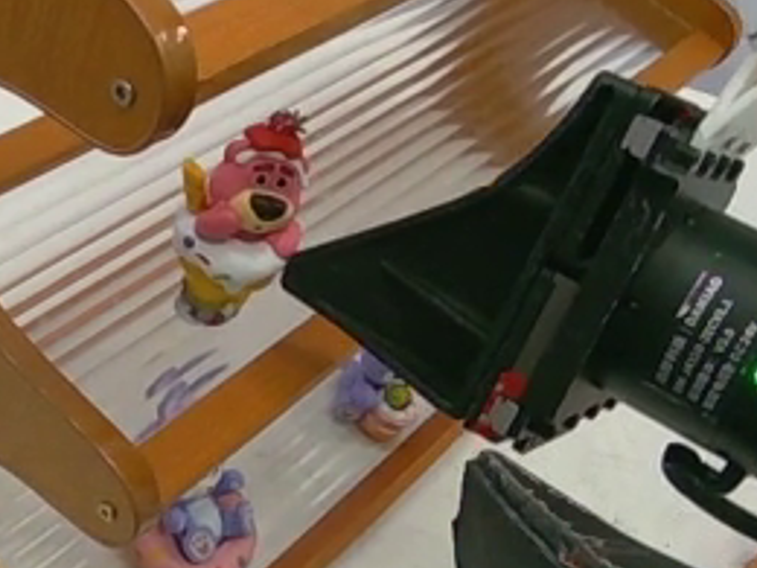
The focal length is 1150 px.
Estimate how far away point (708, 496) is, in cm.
30.6
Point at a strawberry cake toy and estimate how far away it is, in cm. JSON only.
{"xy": [234, 231], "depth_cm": 35.1}
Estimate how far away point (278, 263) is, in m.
0.357
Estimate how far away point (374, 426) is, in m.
0.582
